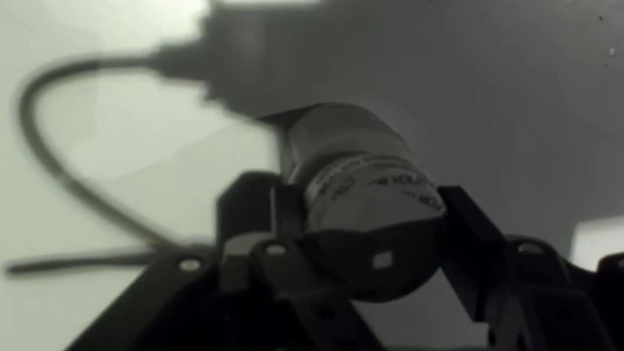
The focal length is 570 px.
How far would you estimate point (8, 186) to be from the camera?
23.2cm

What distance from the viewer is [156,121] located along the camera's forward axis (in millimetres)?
228

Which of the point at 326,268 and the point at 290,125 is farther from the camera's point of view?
the point at 290,125

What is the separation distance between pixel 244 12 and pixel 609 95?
148 millimetres

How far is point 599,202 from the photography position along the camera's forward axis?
0.820 ft

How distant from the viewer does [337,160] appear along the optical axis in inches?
6.35

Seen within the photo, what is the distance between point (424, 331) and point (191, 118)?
0.139 m

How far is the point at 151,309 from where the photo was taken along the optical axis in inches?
4.07

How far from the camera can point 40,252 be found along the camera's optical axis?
24.2 centimetres

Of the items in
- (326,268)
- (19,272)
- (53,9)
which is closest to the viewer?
(326,268)

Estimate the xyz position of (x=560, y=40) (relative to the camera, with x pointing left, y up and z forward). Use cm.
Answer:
(-9.6, 5.3, 22.9)

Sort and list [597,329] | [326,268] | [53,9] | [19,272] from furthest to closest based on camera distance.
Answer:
[19,272]
[53,9]
[326,268]
[597,329]

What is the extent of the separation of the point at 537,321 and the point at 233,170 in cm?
15.5

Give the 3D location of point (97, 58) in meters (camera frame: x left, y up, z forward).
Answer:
(0.085, 0.046, 0.219)

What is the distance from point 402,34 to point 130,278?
0.154 metres

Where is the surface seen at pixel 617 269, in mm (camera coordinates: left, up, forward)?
(-62, -19, 123)

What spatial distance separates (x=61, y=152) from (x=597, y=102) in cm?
21.7

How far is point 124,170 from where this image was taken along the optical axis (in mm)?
233

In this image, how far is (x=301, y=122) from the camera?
0.723 feet

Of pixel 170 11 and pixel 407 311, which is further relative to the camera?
pixel 407 311

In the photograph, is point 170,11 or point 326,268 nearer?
point 326,268

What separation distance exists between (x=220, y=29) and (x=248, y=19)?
0.46 inches

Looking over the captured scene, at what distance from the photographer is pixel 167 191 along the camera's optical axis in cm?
23.7
